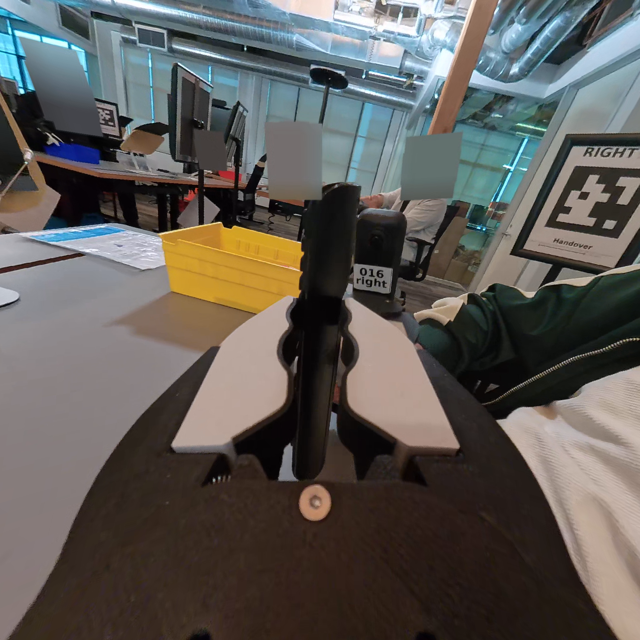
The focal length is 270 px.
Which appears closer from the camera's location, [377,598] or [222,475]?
[377,598]

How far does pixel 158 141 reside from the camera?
231.4 cm

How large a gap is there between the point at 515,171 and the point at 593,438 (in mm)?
6078

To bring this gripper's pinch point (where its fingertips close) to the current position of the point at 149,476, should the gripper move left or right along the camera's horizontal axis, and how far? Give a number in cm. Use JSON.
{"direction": "left", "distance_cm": 3.5}

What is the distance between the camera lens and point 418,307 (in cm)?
296.2

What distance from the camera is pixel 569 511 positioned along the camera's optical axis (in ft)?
0.60

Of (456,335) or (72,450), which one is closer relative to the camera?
(72,450)

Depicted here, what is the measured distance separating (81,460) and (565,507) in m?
0.36

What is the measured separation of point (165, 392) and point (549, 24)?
13.644 ft

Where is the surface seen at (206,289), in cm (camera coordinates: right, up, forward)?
(-20.0, 5.4, 47.2)

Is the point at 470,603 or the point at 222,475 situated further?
the point at 222,475

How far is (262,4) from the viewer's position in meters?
3.54

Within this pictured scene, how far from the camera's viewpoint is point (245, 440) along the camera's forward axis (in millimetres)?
65

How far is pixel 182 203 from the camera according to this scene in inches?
144.24

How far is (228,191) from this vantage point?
3957 millimetres

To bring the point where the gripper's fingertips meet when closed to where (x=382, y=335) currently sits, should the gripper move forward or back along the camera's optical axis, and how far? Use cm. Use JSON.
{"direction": "back", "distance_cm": 4.5}

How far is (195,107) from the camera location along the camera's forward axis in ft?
3.66

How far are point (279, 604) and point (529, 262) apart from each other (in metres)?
3.39

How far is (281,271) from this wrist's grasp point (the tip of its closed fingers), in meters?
0.30

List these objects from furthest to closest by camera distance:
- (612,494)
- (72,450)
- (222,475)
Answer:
(72,450) > (612,494) > (222,475)

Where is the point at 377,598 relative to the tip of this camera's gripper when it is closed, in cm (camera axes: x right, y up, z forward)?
(1.0, -5.0, -10.5)

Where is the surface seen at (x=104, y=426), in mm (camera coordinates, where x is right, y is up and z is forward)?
(-191, -94, 239)

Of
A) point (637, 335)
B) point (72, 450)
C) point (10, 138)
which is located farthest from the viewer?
point (10, 138)

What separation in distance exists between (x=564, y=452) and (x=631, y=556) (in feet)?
0.22

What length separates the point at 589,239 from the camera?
690 millimetres

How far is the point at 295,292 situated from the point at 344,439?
0.38 meters

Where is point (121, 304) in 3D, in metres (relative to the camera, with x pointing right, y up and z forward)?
(-0.309, 0.024, 0.417)
